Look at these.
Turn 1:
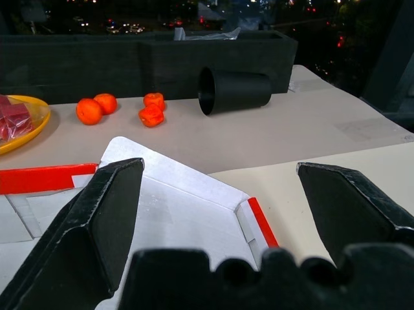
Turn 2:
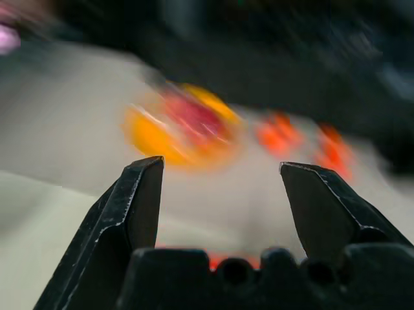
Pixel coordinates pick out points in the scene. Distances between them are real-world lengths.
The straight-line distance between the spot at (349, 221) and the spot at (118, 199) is 5.8 centimeters.
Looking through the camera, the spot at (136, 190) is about 6.9 centimeters away.
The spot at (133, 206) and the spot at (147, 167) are 1.8 centimeters apart.
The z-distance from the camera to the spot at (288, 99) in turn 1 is 51.4 centimeters.
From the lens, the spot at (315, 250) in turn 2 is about 7.6 centimeters away.
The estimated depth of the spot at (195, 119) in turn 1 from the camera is 42.9 centimeters.
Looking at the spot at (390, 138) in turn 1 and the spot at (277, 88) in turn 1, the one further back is the spot at (277, 88) in turn 1.
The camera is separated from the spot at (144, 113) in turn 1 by 39.4 centimeters.
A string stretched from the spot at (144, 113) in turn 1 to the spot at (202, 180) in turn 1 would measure 21.5 centimeters.
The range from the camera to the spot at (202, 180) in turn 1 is 21.8 centimeters.
